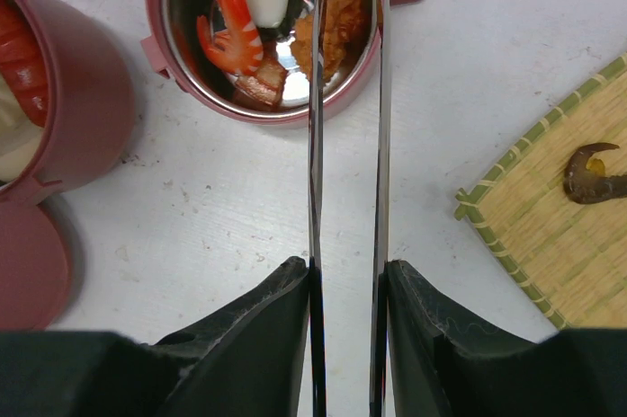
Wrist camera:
Q: If a robot misplaced the food at <591, 188> onto the white chunk at <8, 155>'s location, which direction in the image fixes it, left or right?
A: right
Q: Which way should the gripper drift, right or left, to steer clear of the food at <591, 188>?
A: left
Q: Would turning the camera left swing it toward or away from the white chunk at <8, 155>?
A: toward
